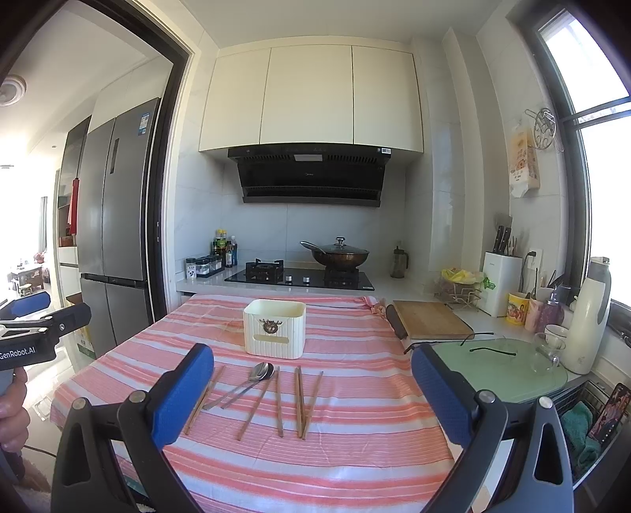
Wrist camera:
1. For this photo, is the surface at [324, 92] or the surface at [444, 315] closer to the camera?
The surface at [444, 315].
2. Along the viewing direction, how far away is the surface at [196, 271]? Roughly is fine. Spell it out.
Forty-eight inches.
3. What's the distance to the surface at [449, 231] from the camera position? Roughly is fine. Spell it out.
Forty-one inches.
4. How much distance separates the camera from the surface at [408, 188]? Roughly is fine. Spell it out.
Fifty-five inches.
